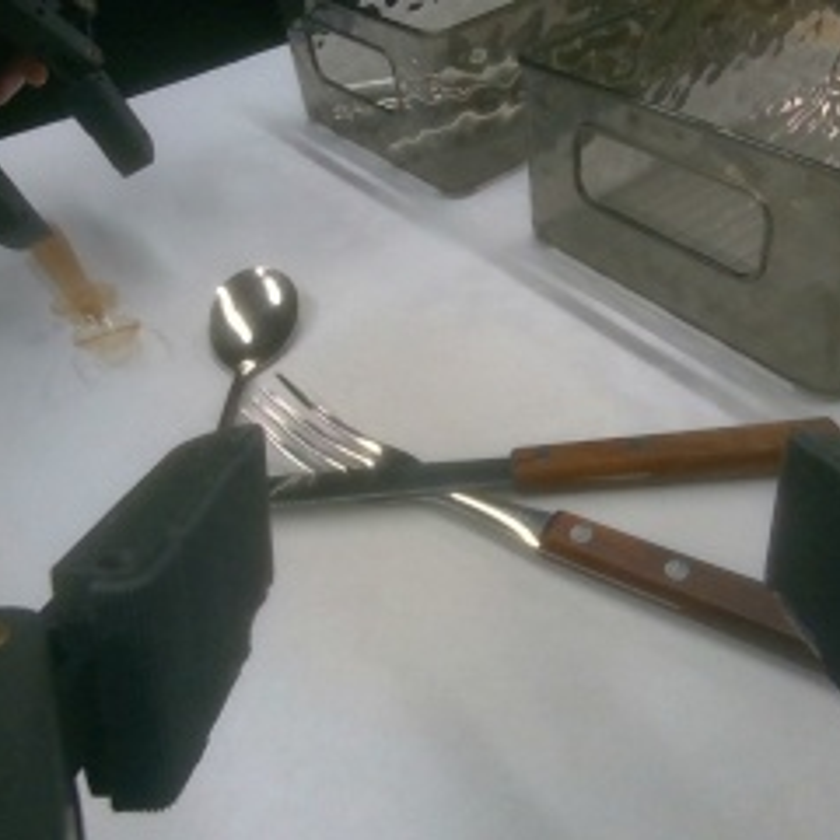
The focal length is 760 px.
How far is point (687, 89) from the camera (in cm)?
34.5
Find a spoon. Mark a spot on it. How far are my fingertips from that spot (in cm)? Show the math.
Where the fingertips would meet: at (510, 465), depth ≈ 11.2 cm
Spoon: at (253, 313), depth ≈ 29.9 cm
Forward = object depth − fingertip depth = 29.9 − 11.2 = 18.7 cm
Right of the fingertips ≈ -8.6 cm
Down from the fingertips ≈ -4.9 cm
Distance = √(forward² + right² + down²) = √(18.7² + (-8.6)² + (-4.9)²) = 21.2 cm
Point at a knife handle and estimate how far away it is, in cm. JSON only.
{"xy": [736, 449], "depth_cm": 22.1}
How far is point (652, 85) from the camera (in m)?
0.330
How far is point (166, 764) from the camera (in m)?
0.069
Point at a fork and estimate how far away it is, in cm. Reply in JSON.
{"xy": [715, 596], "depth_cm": 18.9}
